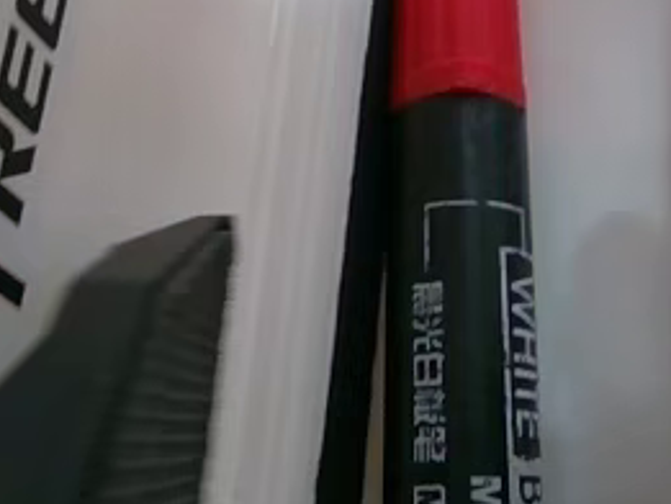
Q1. Depth to the red marker at x=458, y=405, please.
a) 4 cm b) 5 cm c) 8 cm d) 12 cm
A1. d

Q2. Quick one: depth of the point at x=525, y=189?
a) 7 cm b) 26 cm c) 13 cm
A2. c

Q3. Please verify whether the lens is less than 32 cm from the point at x=263, y=96.
a) No b) Yes
A3. b

Q4. From this vantage point, how far off is the point at x=291, y=47?
a) 1 cm b) 6 cm c) 13 cm d) 3 cm
A4. c

Q5. What's the distance from my viewpoint to the point at x=577, y=81?
a) 14 cm b) 5 cm c) 3 cm d) 8 cm
A5. a

Q6. Guess how far the point at x=374, y=204 is from the lens.
a) 14 cm b) 58 cm c) 28 cm d) 7 cm
A6. a

